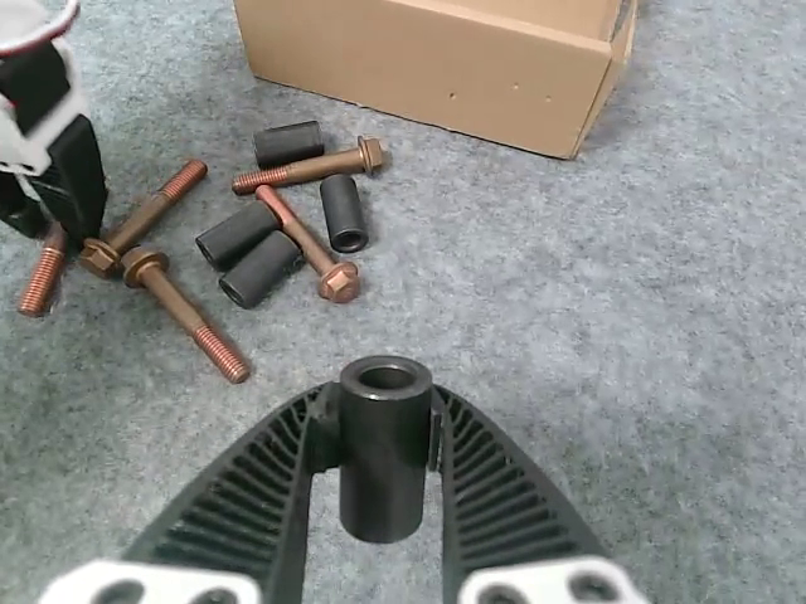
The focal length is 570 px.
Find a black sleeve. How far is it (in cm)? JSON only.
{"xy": [384, 471], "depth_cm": 12.1}
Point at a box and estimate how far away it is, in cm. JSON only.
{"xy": [428, 57], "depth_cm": 26.5}
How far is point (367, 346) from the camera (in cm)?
24.7
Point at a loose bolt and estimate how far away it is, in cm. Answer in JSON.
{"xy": [190, 313], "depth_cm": 23.9}
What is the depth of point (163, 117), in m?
0.304
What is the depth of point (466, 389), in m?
0.240
